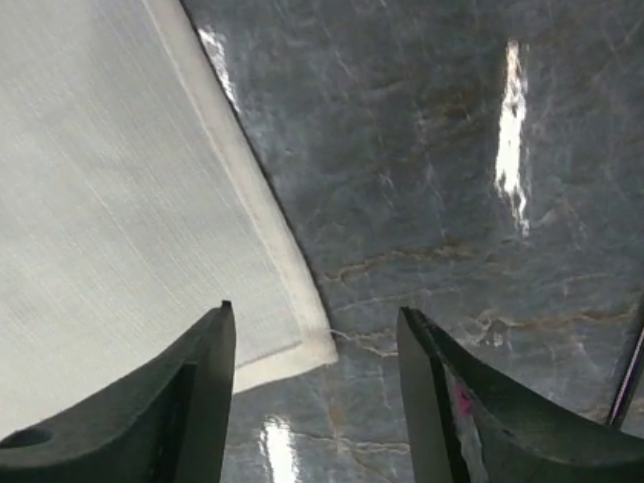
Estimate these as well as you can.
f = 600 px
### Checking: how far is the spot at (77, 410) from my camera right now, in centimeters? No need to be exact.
9 centimeters

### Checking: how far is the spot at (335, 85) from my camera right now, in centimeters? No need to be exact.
16 centimeters

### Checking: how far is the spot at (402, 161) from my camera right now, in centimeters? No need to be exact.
17 centimeters

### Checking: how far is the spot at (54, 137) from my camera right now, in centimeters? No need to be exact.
18 centimeters

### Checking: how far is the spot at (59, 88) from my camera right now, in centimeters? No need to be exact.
17 centimeters

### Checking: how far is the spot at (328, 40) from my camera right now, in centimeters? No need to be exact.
16 centimeters

